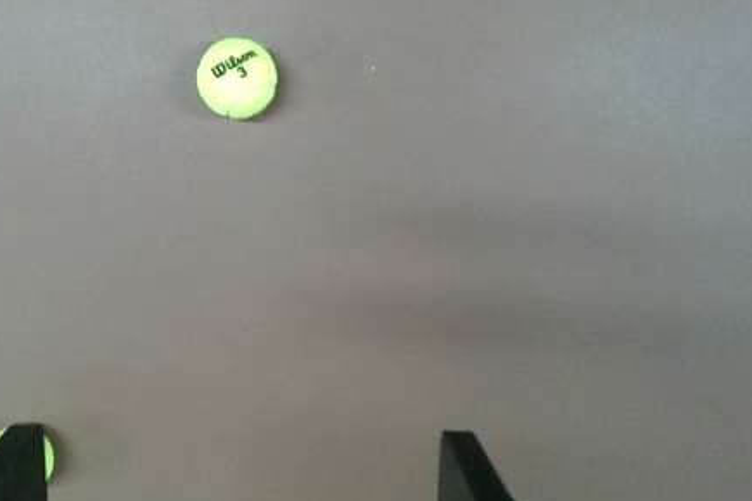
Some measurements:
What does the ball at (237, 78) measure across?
roughly 0.069 m
